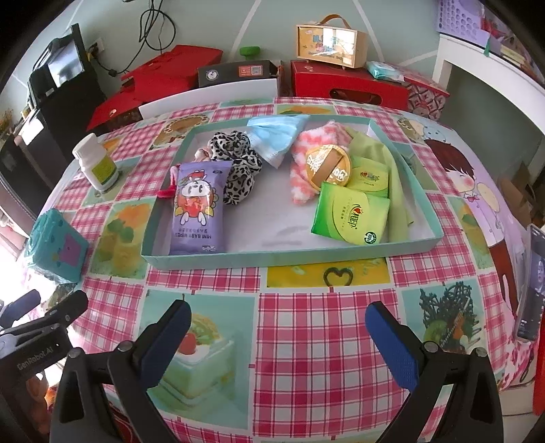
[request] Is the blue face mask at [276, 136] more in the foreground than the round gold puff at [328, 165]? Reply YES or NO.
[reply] NO
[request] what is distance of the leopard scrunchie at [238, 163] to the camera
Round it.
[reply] It's roughly 21 cm from the lens.
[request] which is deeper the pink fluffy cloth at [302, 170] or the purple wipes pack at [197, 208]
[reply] My answer is the pink fluffy cloth.
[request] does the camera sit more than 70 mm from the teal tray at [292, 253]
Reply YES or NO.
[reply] YES
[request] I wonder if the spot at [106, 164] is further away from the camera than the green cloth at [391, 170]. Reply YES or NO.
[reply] YES
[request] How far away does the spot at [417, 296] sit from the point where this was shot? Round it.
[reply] Estimated at 16 cm.
